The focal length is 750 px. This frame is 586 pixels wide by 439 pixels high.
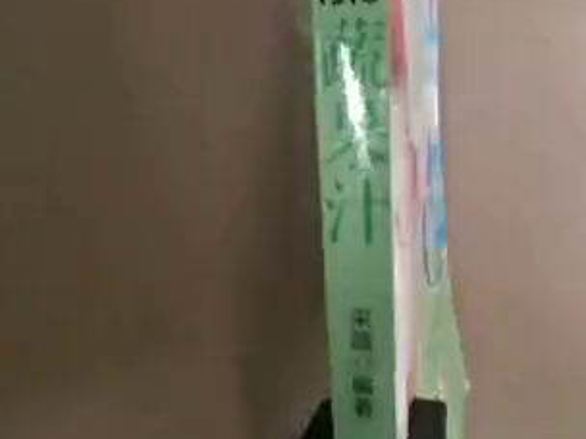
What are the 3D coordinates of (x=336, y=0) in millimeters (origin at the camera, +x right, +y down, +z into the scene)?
(6, -31, 106)

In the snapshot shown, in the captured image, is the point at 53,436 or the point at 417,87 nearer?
the point at 417,87

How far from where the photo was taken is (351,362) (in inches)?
4.80

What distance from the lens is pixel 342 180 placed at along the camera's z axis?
11.2 cm

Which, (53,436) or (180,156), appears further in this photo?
(180,156)

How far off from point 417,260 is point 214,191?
19.8 cm

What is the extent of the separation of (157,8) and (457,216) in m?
0.202

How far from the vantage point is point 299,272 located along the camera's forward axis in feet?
1.172

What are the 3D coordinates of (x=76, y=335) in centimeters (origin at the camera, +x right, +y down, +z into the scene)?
(-7.9, 4.3, 29.8)

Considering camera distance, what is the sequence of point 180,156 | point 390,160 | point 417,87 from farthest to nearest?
point 180,156 > point 417,87 > point 390,160

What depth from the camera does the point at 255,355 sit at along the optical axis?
1.131ft

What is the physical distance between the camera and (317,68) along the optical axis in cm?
10.9

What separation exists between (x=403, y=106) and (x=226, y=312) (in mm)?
229

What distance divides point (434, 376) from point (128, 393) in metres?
0.170

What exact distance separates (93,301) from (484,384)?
0.800 feet

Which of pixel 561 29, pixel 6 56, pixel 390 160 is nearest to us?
pixel 390 160

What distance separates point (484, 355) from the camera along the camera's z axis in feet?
1.439

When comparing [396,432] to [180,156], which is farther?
[180,156]

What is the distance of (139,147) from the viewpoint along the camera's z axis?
0.310 meters

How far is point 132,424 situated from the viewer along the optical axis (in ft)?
1.024

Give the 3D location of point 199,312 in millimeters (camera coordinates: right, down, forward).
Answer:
(-38, 39, 328)

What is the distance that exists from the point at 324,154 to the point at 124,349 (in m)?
0.218

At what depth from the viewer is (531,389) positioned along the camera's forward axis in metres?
0.468
